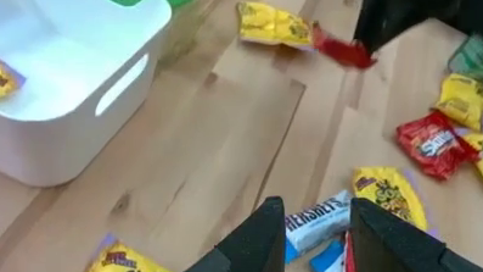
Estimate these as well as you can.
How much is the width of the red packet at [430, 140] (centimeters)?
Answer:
6.3 cm
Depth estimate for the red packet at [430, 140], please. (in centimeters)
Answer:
39.5 cm
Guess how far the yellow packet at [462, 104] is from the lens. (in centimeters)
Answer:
44.7 cm
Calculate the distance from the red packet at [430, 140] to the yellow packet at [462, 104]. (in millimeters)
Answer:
88 mm
